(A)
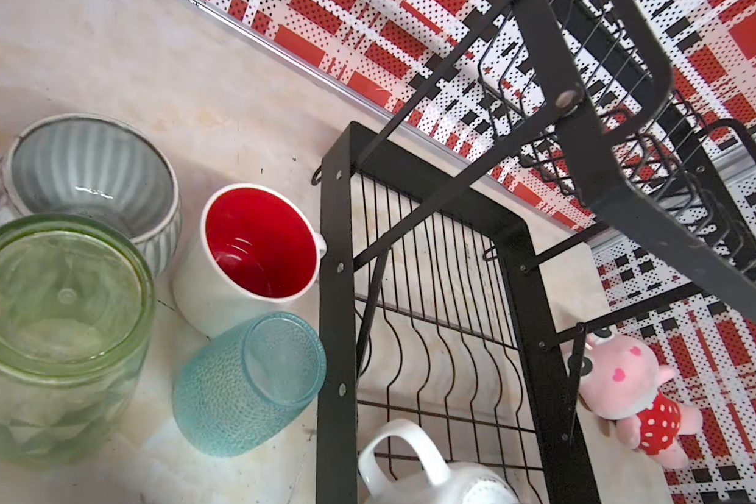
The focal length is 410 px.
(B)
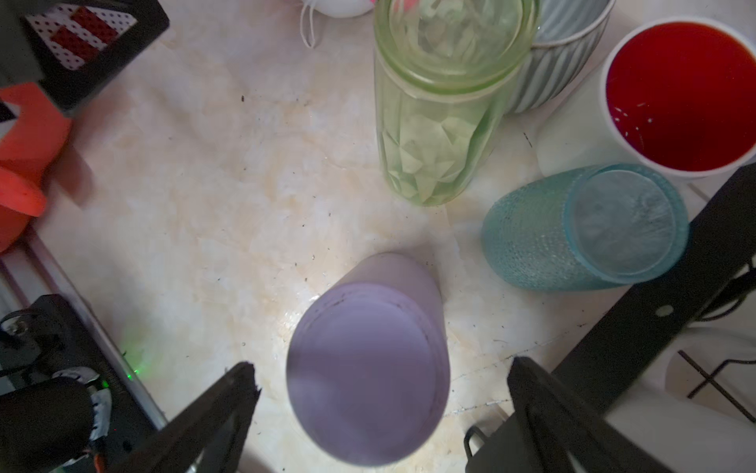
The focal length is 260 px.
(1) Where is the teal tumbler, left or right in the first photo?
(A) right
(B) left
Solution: (B) left
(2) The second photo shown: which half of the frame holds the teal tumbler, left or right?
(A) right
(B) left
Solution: (A) right
